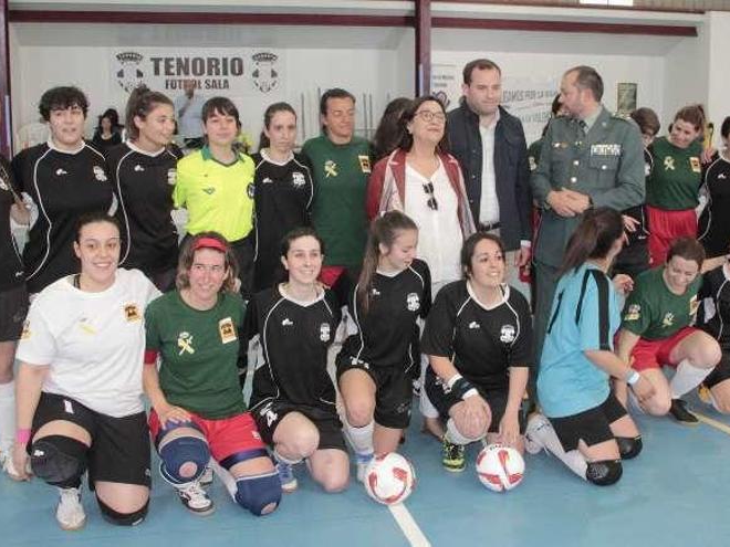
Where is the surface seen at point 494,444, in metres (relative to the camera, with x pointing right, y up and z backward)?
(0.60, -0.79, -3.86)

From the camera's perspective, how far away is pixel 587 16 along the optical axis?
15.8 m

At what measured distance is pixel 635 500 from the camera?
3.65 metres

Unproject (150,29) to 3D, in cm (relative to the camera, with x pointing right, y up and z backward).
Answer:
(-373, 426, -1488)

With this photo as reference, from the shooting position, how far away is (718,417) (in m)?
4.75

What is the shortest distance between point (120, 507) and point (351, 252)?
191 centimetres

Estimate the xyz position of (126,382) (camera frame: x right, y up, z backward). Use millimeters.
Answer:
(-1031, -474, -3699)

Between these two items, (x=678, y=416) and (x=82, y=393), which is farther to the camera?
(x=678, y=416)

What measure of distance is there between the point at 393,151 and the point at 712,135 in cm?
1319

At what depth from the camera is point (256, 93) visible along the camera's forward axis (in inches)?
608

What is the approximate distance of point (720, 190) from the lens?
5.89 metres

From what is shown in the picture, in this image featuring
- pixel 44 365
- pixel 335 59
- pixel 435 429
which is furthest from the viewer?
pixel 335 59

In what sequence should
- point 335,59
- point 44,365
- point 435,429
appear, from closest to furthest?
point 44,365 < point 435,429 < point 335,59

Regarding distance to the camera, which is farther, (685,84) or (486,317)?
(685,84)

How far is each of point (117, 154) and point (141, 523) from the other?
1.85m

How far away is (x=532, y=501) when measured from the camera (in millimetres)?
3686

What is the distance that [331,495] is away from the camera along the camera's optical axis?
380 centimetres

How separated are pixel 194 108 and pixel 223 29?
1.51 metres

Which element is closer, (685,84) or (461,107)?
(461,107)

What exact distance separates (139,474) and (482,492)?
1.50m

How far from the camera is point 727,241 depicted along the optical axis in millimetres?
5931

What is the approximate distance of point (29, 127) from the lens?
1440 cm

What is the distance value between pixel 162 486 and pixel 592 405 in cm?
207
